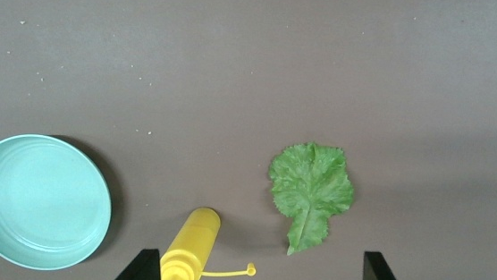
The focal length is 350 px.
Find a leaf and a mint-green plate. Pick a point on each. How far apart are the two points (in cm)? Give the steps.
Leaf: at (313, 190), depth ≈ 49.5 cm
Mint-green plate: at (54, 193), depth ≈ 49.8 cm
Gap across the image ≈ 37.5 cm
Depth gap = 49.8 - 49.5 = 0.3 cm
Distance = √(gap across the image² + depth gap²) = √(37.5² + 0.3²) = 37.5 cm
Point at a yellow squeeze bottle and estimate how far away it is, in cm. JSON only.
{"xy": [183, 261], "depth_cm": 36.7}
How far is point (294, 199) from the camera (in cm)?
49.5
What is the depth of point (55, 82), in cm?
47.9
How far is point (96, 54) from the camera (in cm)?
47.3
